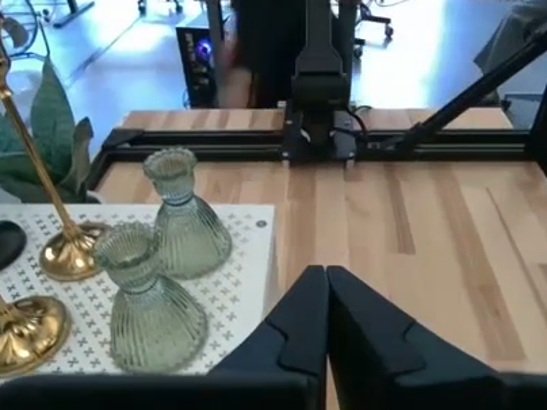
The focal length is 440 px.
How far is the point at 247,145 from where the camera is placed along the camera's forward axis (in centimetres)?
79.6

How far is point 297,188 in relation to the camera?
70.3 centimetres

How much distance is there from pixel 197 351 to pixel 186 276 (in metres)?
0.07

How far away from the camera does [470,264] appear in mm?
558

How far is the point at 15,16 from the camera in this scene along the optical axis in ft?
11.61

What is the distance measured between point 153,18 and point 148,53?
0.85m

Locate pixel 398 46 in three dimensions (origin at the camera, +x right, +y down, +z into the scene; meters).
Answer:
(0.977, -1.233, 3.399)

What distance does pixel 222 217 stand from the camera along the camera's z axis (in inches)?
16.48

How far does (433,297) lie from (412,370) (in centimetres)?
50.4

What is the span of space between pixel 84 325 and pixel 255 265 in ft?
0.45

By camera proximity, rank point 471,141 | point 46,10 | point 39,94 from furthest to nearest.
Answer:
point 46,10
point 471,141
point 39,94

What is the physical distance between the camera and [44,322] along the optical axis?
1.047 feet

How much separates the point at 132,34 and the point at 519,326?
4026mm

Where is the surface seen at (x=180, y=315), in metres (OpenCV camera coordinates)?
(-0.062, 0.075, 0.296)

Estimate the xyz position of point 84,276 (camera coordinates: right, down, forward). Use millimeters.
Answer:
(-156, 59, 365)

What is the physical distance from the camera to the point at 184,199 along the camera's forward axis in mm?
338

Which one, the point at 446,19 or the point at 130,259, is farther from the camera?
the point at 446,19

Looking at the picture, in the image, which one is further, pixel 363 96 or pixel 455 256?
pixel 363 96

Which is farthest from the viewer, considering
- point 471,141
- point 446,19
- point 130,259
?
point 446,19

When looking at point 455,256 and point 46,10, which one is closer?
point 455,256

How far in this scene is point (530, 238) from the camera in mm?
586

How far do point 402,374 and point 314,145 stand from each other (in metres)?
0.70

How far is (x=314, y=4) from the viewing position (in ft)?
2.04
